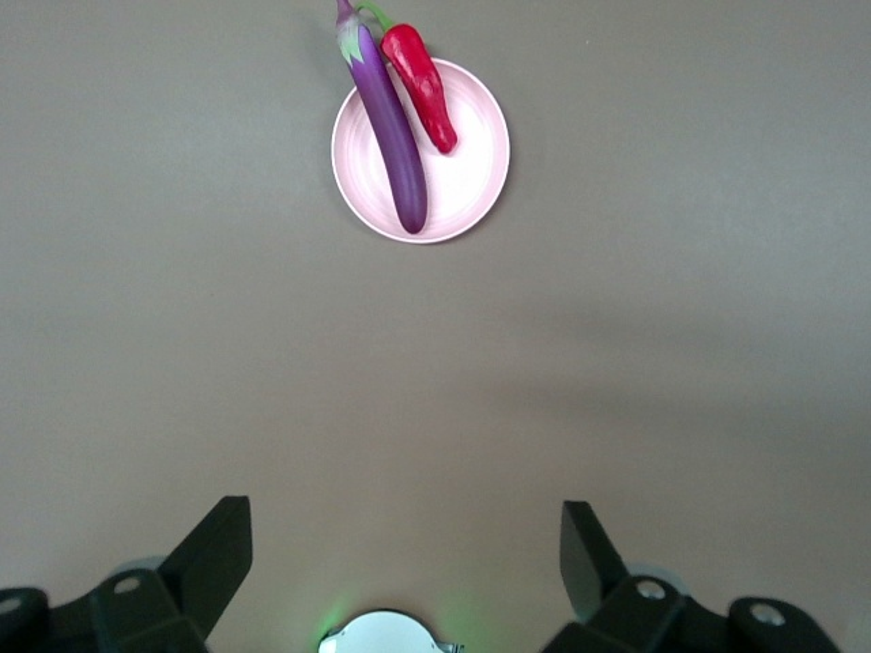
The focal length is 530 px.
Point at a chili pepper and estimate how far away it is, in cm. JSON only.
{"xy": [403, 46], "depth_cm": 52.8}
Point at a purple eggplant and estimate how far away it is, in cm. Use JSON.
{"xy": [385, 112], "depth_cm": 54.9}
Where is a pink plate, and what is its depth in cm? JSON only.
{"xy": [467, 177], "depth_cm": 60.4}
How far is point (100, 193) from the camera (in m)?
0.627
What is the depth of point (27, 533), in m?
0.722
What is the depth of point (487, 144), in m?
0.595
